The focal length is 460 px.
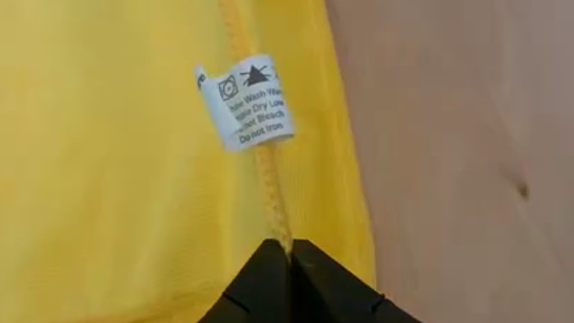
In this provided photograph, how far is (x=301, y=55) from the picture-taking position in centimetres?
19.9

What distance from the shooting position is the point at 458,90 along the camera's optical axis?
19.1cm

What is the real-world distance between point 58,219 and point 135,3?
0.369 feet

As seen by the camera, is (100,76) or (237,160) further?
(100,76)

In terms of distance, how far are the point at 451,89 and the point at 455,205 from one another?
0.049 meters

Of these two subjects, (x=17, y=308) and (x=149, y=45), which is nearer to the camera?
(x=17, y=308)

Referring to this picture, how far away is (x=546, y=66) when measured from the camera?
0.622 ft

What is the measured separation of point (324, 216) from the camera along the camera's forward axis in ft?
0.561

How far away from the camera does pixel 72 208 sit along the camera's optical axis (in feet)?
0.624

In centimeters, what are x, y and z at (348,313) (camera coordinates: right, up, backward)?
(0.9, -2.3, -7.0)

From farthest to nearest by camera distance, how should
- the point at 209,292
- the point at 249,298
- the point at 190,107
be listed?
the point at 190,107 > the point at 209,292 > the point at 249,298

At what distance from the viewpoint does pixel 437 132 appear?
0.609 ft

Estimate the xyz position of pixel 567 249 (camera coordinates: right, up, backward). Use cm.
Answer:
(9.6, -3.0, -16.3)

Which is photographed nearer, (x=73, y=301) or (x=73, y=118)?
(x=73, y=301)

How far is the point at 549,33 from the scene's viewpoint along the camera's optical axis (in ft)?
0.640

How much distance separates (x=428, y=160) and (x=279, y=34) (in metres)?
0.083

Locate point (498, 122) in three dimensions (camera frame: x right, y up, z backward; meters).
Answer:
(0.081, 0.015, -0.184)

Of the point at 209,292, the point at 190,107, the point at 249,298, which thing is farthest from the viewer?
the point at 190,107

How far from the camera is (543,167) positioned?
17.5 centimetres

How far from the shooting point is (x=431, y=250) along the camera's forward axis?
169mm

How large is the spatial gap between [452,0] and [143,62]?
14.0cm

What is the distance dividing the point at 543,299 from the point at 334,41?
130 mm

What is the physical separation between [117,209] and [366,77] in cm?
12.0
